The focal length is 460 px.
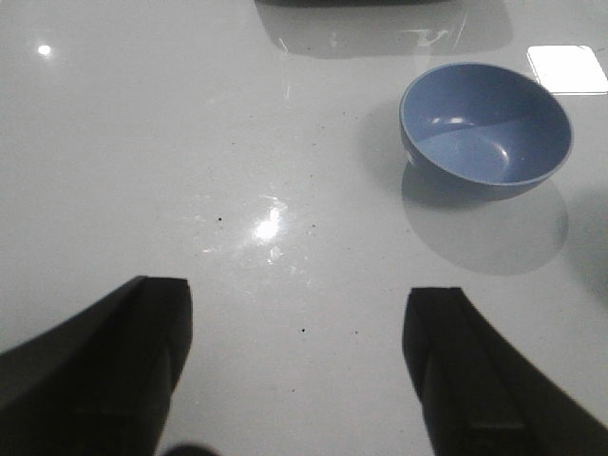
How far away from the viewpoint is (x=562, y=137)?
14.55 inches

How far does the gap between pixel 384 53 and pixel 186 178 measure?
0.255m

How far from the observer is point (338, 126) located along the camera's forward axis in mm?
447

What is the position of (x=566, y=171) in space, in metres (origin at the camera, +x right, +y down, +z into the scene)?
(0.232, -0.031, 0.416)

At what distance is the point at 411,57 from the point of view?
19.77 inches

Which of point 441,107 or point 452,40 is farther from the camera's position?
point 452,40

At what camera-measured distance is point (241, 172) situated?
416mm

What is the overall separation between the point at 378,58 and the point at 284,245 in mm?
249

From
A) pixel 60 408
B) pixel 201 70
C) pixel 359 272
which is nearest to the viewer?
pixel 60 408

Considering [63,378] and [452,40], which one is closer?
[63,378]

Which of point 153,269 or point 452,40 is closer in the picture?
point 153,269

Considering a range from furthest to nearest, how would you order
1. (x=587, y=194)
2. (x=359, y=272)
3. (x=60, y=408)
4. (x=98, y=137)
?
(x=98, y=137)
(x=587, y=194)
(x=359, y=272)
(x=60, y=408)

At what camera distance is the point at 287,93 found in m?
0.473

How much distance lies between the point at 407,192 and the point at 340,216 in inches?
2.51

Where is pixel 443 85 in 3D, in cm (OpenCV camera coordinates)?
(12.5, -10.9, 42.1)

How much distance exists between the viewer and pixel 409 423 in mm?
302

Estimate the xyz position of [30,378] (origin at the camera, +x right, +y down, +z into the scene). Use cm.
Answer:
(-4.1, 2.6, 7.1)

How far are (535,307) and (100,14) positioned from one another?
544 millimetres

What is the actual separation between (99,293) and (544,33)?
0.521 metres

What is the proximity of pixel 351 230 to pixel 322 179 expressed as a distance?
2.26 inches

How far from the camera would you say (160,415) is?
88 millimetres

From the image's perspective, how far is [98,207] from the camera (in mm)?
396

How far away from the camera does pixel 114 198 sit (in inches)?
15.80
